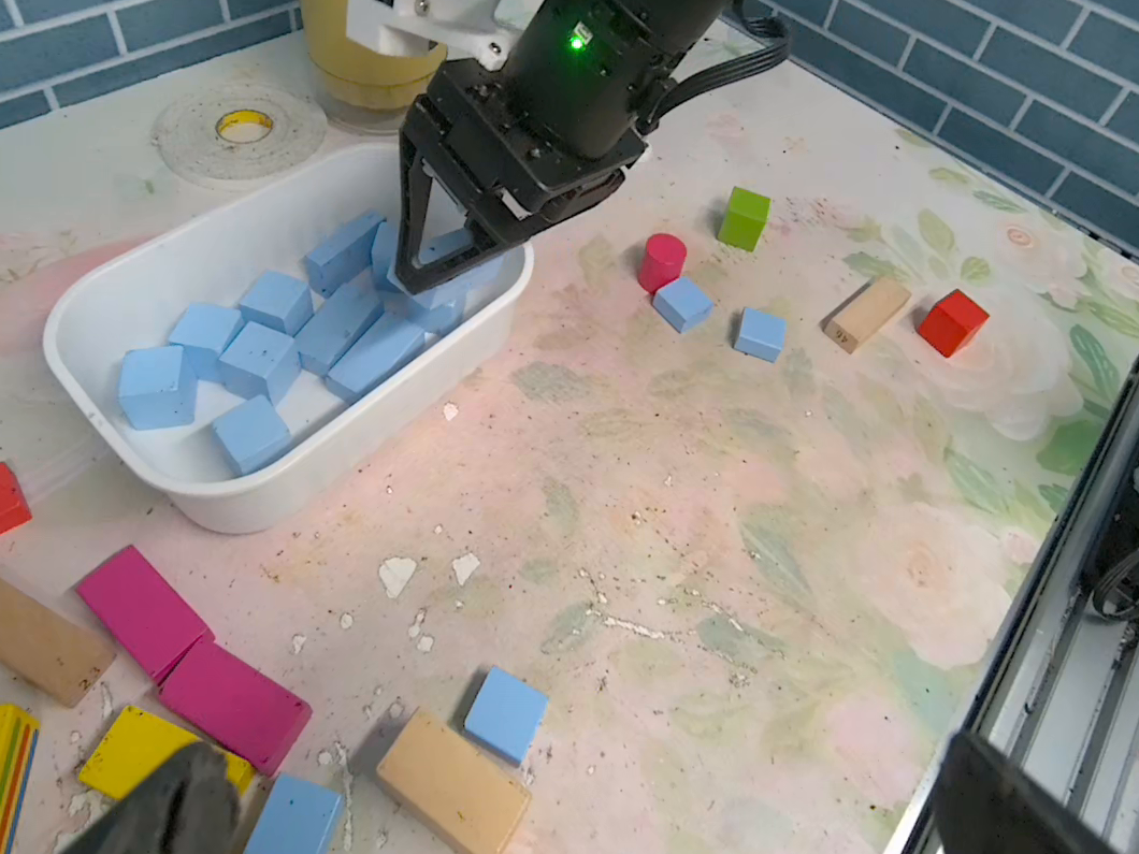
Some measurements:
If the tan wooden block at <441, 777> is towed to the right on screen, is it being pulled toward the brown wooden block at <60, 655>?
No
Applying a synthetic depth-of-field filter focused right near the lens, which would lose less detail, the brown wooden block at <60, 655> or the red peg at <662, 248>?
The brown wooden block
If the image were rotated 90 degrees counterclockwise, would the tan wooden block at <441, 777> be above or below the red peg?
Below
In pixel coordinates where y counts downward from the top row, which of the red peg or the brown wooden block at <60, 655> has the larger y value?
The brown wooden block
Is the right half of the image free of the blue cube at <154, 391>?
Yes
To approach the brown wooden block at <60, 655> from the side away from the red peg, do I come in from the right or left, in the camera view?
Left
